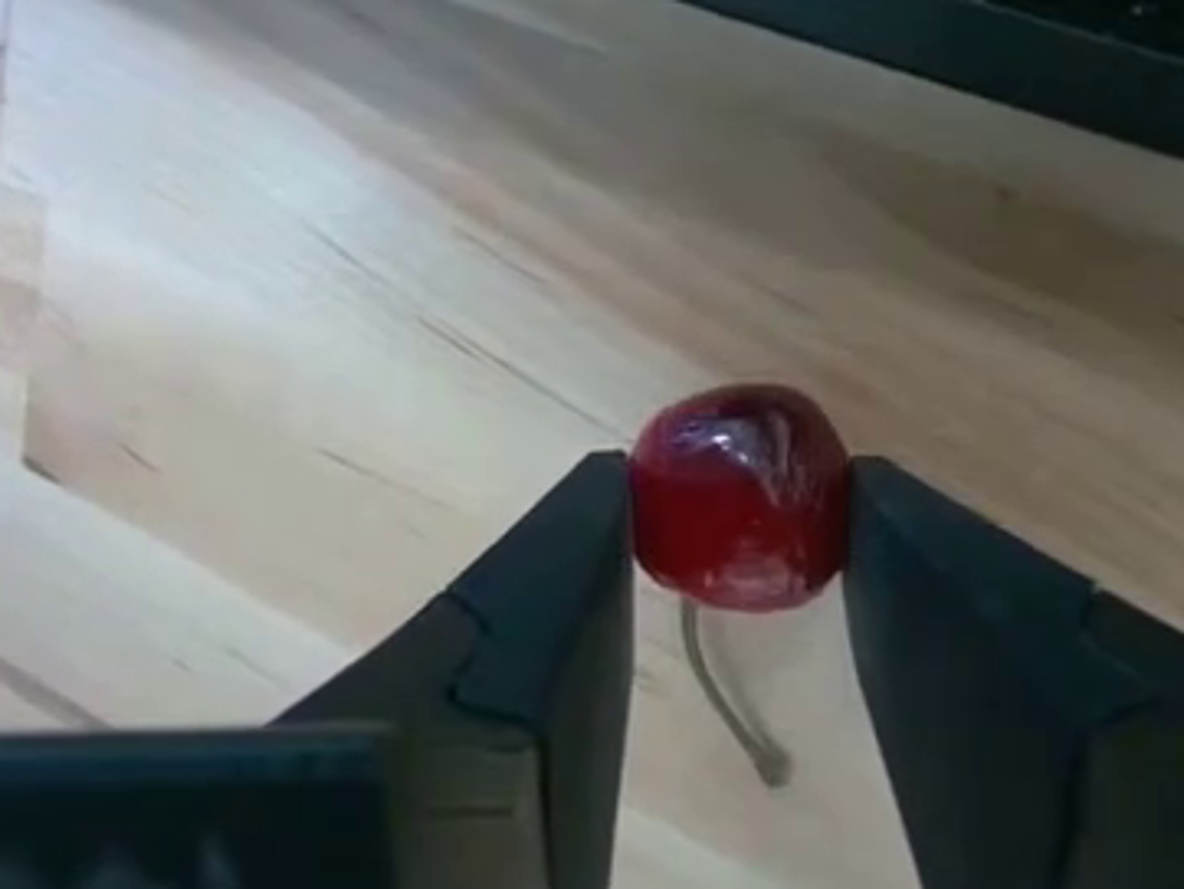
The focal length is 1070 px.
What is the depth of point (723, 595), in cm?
10.4
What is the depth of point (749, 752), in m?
0.132
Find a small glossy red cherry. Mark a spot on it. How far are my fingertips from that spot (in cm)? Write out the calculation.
Where the fingertips would meet: at (767, 501), depth ≈ 10.9 cm
Small glossy red cherry: at (739, 493), depth ≈ 10.1 cm
Forward = object depth - fingertip depth = 10.1 - 10.9 = -0.8 cm
Right of the fingertips ≈ -0.3 cm
Down from the fingertips ≈ -0.2 cm
Distance = √(forward² + right² + down²) = √((-0.8)² + (-0.3)² + (-0.2)²) = 0.9 cm
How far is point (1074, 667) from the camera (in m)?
0.064
